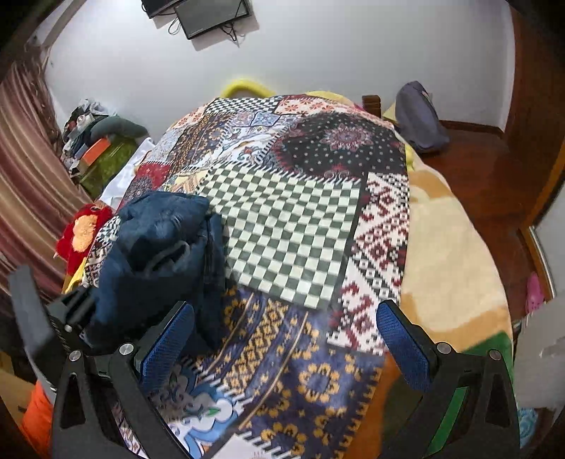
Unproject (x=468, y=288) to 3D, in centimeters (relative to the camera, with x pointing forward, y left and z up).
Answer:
(16.8, -20.0, -5.5)

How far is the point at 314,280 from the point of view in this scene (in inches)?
9.64

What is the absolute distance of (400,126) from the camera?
1.070m

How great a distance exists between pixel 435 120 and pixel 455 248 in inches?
49.41

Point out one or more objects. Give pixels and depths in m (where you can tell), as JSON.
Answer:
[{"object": "patchwork bedspread", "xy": [290, 226], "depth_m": 0.293}, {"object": "red plush toy", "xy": [79, 232]}, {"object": "monitor", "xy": [211, 13]}, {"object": "denim garment", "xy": [162, 247], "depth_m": 0.194}]

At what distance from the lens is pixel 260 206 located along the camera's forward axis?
31.3 centimetres

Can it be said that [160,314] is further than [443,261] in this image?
No

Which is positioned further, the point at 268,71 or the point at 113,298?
the point at 268,71

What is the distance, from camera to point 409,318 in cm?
18.0

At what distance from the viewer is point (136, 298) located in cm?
14.7

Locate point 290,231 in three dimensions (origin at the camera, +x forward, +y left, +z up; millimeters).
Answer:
(288, -7, 8)

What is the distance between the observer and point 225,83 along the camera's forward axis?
3.672 feet

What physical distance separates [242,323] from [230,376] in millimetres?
65

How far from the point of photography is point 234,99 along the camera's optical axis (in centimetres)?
61.5

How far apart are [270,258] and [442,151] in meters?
1.436

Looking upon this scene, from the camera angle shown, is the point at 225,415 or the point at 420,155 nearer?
the point at 225,415

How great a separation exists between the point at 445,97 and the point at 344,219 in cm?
161.6

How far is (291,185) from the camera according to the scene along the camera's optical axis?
13.37 inches
